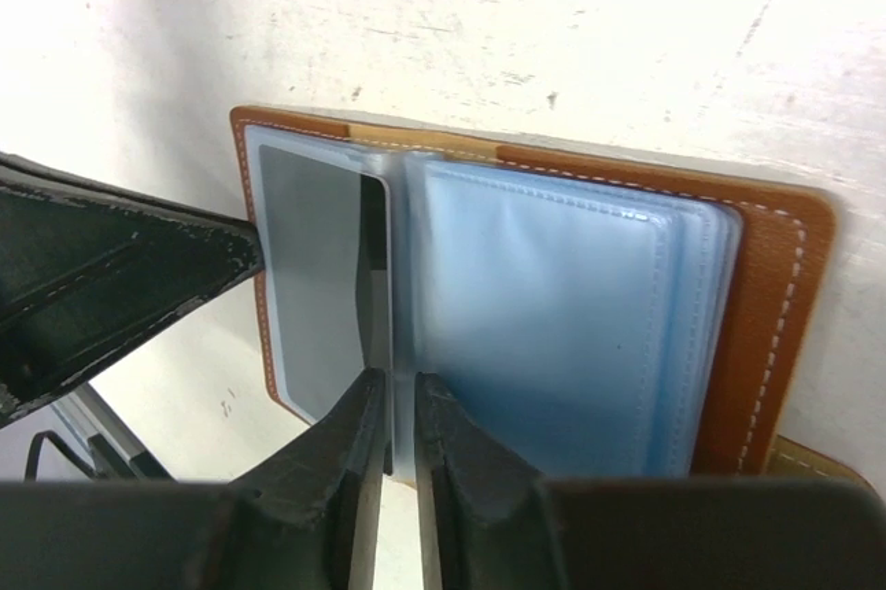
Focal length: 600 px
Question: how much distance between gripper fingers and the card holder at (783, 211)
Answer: 3.6in.

